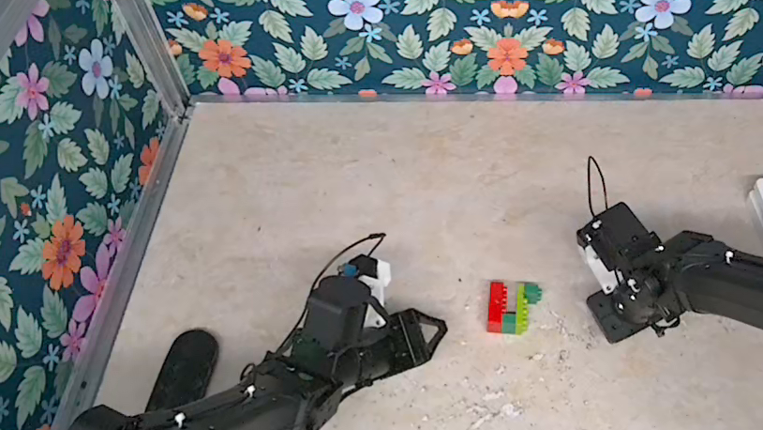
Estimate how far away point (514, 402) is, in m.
0.887
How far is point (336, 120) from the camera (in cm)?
120.5
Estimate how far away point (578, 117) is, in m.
1.205
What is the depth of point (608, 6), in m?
1.118
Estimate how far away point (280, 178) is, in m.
1.121
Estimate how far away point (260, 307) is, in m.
0.966
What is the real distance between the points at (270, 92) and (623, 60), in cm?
63.6
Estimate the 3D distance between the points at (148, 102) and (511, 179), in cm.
64.1
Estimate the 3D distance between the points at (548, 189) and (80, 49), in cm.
72.4
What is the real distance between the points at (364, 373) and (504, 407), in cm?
21.8
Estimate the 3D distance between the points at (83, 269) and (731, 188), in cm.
99.1
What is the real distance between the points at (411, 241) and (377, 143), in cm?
20.4
